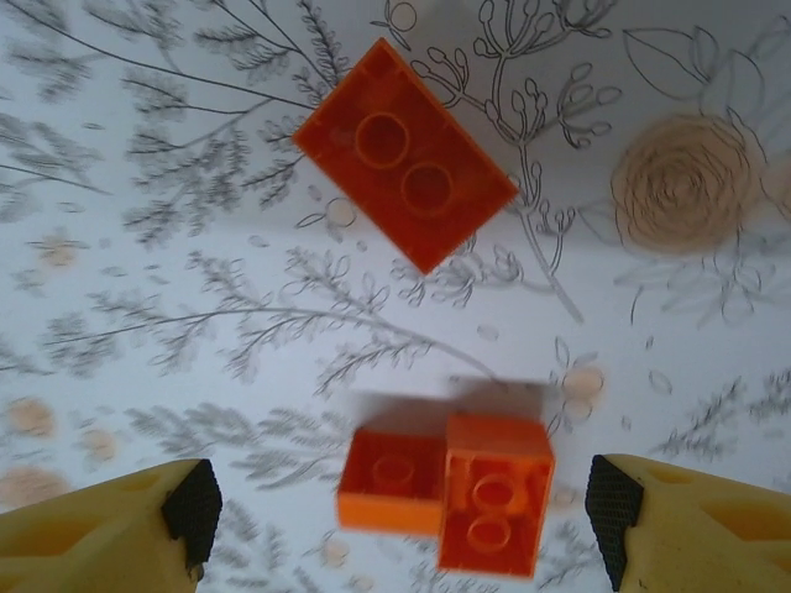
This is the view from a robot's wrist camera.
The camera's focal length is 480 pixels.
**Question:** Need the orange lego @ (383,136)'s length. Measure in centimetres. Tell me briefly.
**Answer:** I'd guess 5 cm.

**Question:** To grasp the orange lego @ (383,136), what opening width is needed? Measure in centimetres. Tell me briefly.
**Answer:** Around 3 cm, I'd say.

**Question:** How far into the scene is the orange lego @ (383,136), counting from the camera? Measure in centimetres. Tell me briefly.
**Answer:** 12 cm, roughly.

